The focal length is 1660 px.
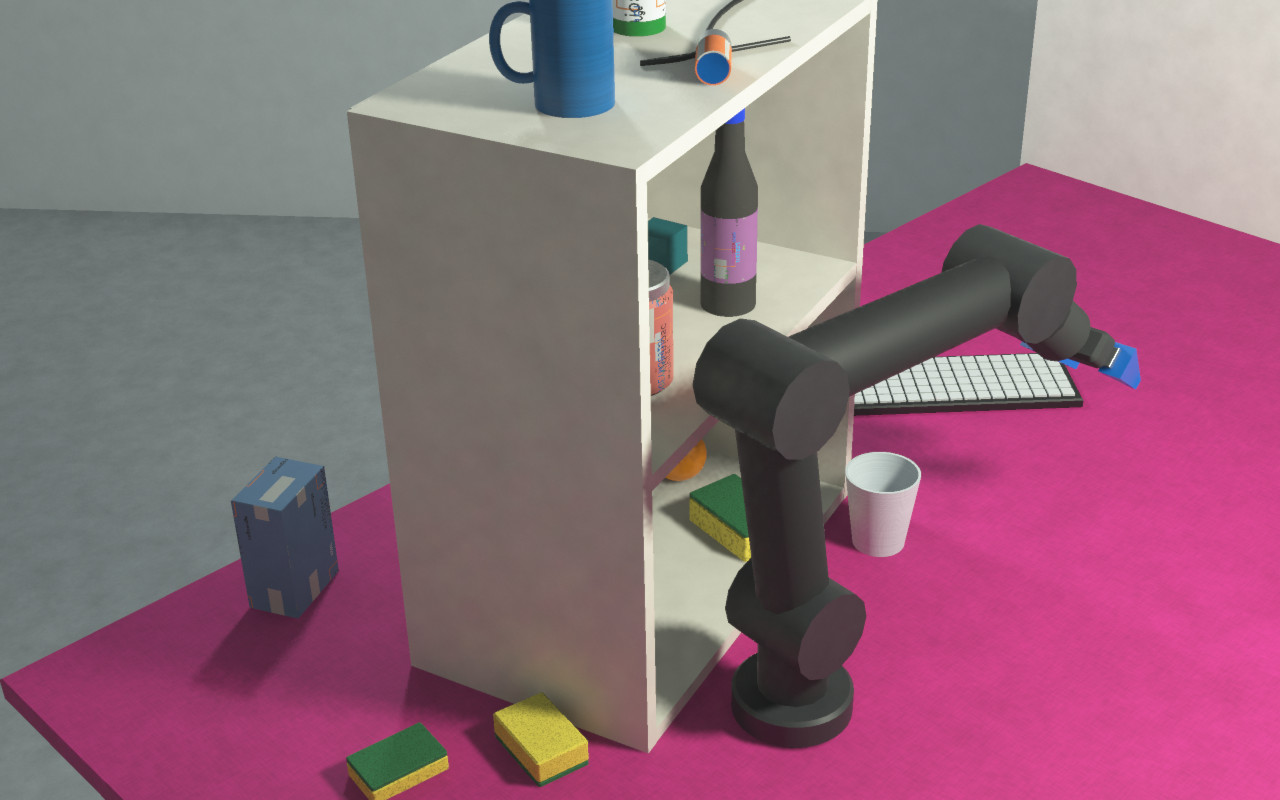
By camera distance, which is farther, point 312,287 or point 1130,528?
point 312,287

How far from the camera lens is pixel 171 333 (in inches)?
166.56

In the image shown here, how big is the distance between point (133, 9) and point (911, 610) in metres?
3.438

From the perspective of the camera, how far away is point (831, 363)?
1.451m

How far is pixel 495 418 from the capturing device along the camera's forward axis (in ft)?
5.107

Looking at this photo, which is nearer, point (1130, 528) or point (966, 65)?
point (1130, 528)

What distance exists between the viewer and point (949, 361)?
7.576ft

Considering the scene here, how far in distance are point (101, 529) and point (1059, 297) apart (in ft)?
7.891

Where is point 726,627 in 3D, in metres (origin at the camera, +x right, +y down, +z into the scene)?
(0.095, 0.249, 1.815)

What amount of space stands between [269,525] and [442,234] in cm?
49.2

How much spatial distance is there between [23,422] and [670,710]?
2.636 metres

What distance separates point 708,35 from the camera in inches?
60.15

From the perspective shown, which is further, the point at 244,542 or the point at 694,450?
the point at 694,450

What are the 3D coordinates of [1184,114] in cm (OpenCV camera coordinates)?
(88.0, -46.1, 267.6)

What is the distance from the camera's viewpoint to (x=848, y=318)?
1549mm

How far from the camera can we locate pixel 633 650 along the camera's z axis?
1613mm

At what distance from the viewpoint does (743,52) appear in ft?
5.189
